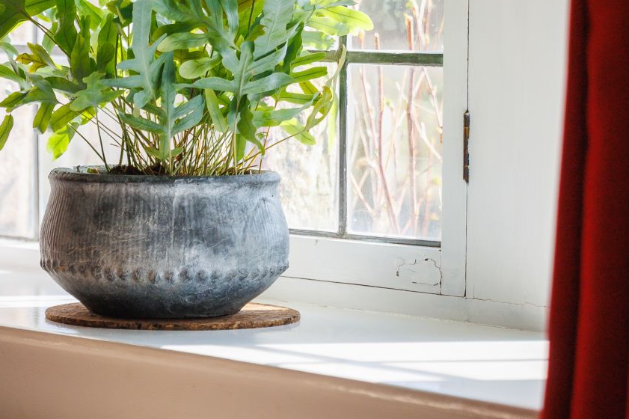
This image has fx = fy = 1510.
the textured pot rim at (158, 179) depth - 1.4m.
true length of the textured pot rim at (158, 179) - 0.2m.
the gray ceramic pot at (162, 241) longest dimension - 0.2m.
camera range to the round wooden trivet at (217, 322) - 1.4m.
